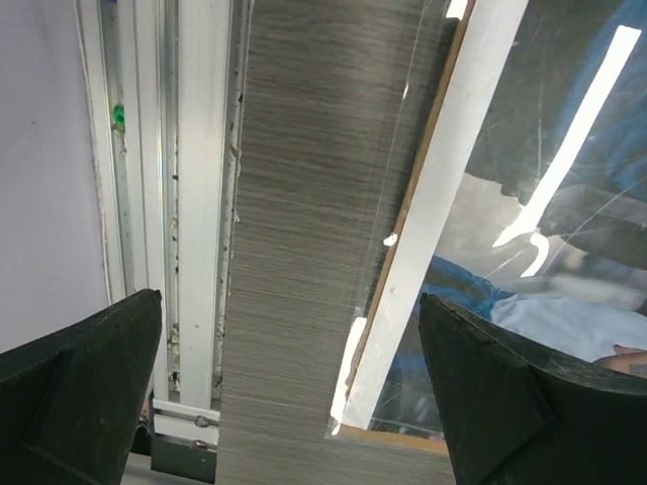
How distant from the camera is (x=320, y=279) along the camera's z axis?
0.682 feet

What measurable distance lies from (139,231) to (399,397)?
176 millimetres

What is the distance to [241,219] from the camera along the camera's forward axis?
0.194m

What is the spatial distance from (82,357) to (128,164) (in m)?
0.162

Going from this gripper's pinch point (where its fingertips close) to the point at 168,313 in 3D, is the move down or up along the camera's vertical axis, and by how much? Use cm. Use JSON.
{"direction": "down", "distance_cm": 2.3}

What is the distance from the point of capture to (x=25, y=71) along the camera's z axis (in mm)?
172

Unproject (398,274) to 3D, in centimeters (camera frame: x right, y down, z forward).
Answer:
(3.4, 1.4, 20.1)

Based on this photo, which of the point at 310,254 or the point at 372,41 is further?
the point at 310,254

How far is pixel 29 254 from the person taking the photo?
7.77 inches

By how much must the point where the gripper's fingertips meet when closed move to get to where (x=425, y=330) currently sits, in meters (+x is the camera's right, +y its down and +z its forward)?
(0.045, 0.010, -0.006)

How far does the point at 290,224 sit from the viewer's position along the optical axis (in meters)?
0.194

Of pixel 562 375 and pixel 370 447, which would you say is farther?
pixel 370 447

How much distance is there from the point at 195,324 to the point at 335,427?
0.345ft

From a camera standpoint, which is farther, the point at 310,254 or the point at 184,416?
the point at 184,416

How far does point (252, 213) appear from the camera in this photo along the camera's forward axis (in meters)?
0.192

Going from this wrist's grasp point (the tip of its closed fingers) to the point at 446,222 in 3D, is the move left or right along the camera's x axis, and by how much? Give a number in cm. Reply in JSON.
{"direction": "right", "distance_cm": 6.3}

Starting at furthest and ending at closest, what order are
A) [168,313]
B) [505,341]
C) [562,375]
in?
[168,313] → [505,341] → [562,375]

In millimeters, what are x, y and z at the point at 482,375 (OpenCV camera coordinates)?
(36, 30, 100)

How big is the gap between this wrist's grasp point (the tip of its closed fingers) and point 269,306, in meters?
0.074

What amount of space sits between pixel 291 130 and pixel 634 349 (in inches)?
7.38

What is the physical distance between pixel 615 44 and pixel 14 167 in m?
0.229

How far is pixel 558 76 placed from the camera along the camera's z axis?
0.154 meters

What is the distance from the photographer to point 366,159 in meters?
0.176

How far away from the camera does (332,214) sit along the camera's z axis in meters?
0.190

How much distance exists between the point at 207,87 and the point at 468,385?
0.489 ft

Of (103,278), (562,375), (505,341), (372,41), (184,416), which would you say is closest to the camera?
(562,375)

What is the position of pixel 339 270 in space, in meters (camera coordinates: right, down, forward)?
(0.007, 0.013, 0.205)
